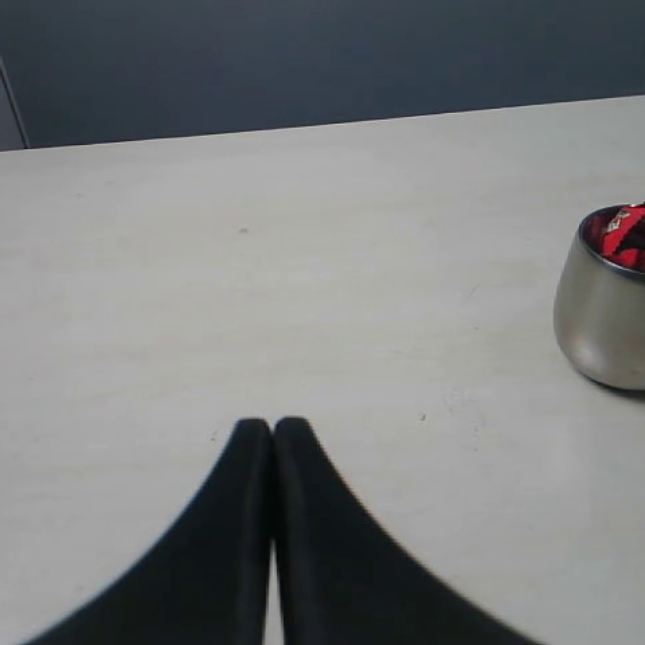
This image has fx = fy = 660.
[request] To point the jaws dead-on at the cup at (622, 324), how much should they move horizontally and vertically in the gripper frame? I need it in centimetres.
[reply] 17.9 centimetres right and 6.1 centimetres down.
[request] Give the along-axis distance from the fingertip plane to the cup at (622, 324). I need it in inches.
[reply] 8.2 inches.
